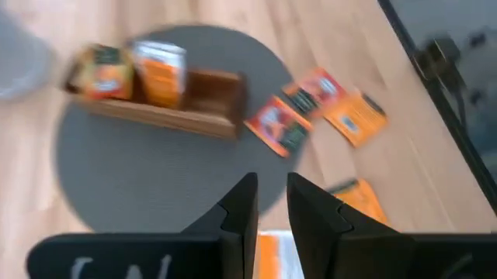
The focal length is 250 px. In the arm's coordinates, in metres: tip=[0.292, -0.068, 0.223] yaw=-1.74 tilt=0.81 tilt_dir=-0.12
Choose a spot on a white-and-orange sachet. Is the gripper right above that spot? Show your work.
White-and-orange sachet: at (273, 249)
Going straight down, the gripper lands at: (268, 237)
Offset right in the picture ≈ 0.005 m
Offset up in the picture ≈ -0.014 m
Picture right, in the arm's axes = (cos(yaw), sin(yaw)) = (cos(-1.74), sin(-1.74)) = (-0.168, -0.986)
Picture up, in the arm's axes = (-sin(yaw), cos(yaw)) = (0.986, -0.168)
Move = offset right * picture right + offset up * picture up = 0.005 * (-0.168, -0.986) + (-0.014) * (0.986, -0.168) = (-0.015, -0.003) m
New position = tip + move = (0.292, -0.068) + (-0.015, -0.003) = (0.277, -0.071) m
Distance to move = sqrt((-0.015)^2 + (-0.003)^2) = 0.015 m
Lined up (within 0.02 m)? 0.015 < 0.02, so yes
